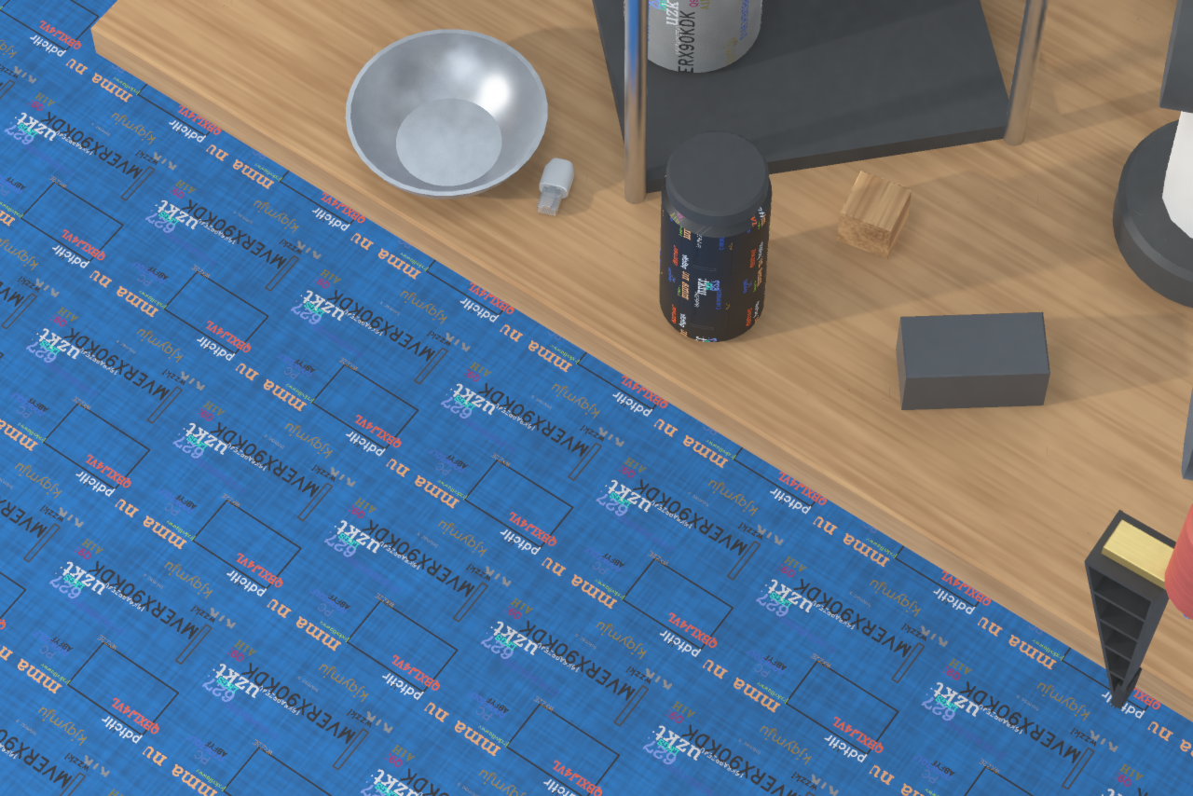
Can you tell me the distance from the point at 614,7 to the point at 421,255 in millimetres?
945

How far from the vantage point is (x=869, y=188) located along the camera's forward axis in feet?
6.712

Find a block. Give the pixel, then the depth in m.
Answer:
(873, 214), 2.037 m

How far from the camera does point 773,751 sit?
281.8 centimetres

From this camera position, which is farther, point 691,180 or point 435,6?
point 435,6

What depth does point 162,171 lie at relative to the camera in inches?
122.27

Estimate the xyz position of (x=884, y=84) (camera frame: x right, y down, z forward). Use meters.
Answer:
(0.176, -0.192, 2.106)

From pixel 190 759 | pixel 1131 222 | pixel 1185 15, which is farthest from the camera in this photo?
pixel 190 759

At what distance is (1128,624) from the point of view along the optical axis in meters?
1.479

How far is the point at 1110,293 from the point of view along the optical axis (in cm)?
204.7

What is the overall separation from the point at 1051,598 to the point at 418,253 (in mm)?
1214

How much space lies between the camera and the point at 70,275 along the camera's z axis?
3051 mm

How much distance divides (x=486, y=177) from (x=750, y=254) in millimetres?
207

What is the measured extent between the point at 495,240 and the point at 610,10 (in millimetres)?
175

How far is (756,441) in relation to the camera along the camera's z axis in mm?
2011

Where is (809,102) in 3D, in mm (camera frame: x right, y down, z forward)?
(130, -180, 2100)

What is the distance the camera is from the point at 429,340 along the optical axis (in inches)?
118.72

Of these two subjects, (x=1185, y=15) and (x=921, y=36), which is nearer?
(x=1185, y=15)
